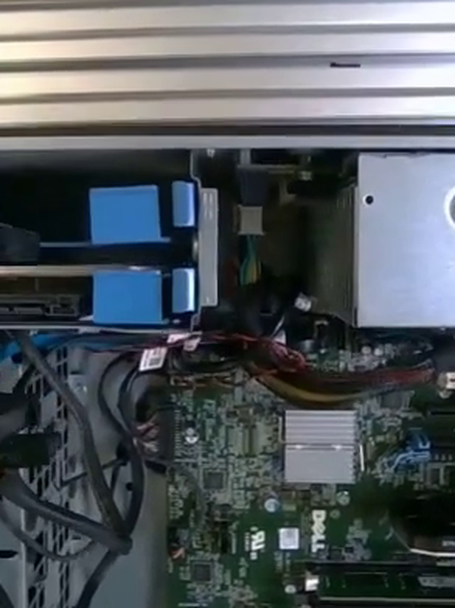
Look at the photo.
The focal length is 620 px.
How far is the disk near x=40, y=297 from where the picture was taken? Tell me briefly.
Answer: 23.8 centimeters, roughly.
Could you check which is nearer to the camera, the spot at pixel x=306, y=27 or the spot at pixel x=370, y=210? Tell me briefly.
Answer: Should be the spot at pixel x=370, y=210.
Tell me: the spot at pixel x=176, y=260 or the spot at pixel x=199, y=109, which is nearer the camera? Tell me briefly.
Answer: The spot at pixel x=176, y=260 is in front.
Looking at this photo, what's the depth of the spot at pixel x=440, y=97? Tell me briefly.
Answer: The camera is 37.7 centimeters from the spot at pixel x=440, y=97.
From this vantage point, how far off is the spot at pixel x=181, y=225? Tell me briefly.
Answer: Depth: 22.8 centimeters.
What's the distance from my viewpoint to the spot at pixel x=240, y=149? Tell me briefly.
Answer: I'd say 23.9 centimeters.
